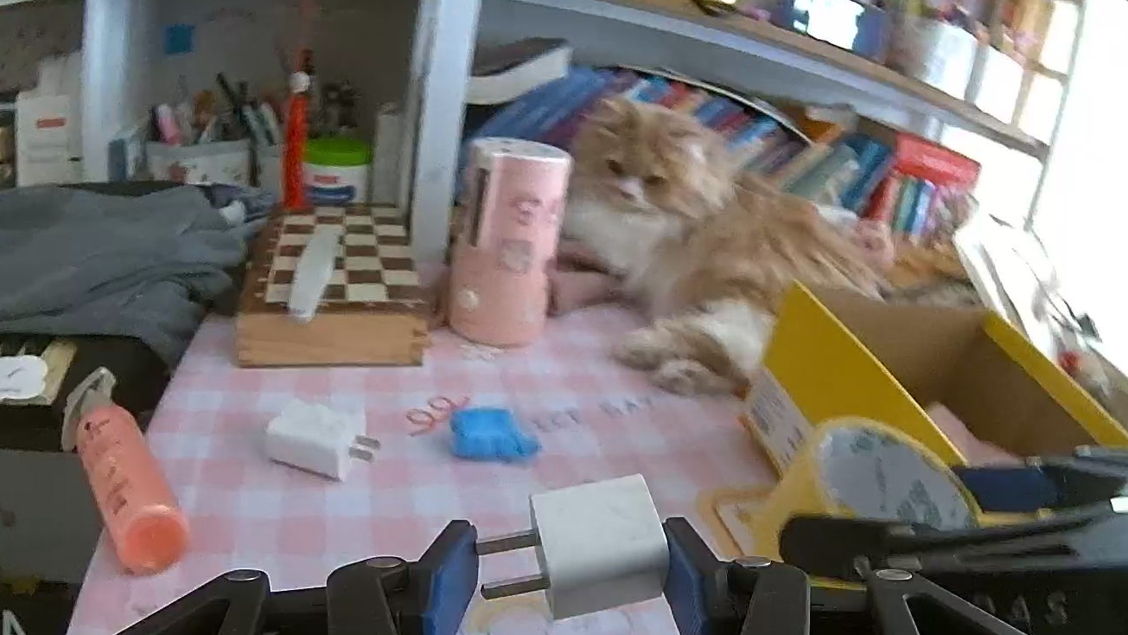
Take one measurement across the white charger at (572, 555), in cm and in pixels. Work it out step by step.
Physical span ≈ 2.8 cm
Endpoints: (559, 488), (584, 614)
Span in the image = √((584 - 559)² + (614 - 488)²) = 128 px
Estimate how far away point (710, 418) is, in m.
0.498
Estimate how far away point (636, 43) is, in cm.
80.8
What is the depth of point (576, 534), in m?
0.132
